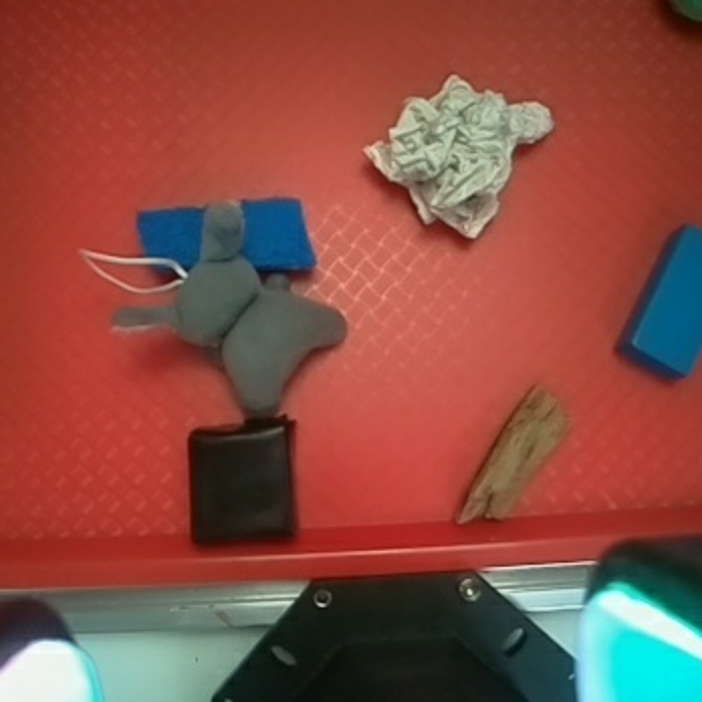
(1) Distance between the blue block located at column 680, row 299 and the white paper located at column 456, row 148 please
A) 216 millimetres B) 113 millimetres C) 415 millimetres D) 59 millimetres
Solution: B
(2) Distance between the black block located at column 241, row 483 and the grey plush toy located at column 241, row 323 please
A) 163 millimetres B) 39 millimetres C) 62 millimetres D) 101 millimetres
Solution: C
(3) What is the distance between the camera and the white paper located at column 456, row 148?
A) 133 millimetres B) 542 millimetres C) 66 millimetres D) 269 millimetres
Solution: D
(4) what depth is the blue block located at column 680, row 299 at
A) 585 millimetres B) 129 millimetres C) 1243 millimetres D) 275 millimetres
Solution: D
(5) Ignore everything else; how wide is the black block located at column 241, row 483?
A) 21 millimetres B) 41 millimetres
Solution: B
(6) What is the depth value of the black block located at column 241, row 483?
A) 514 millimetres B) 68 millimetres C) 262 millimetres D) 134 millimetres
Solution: C
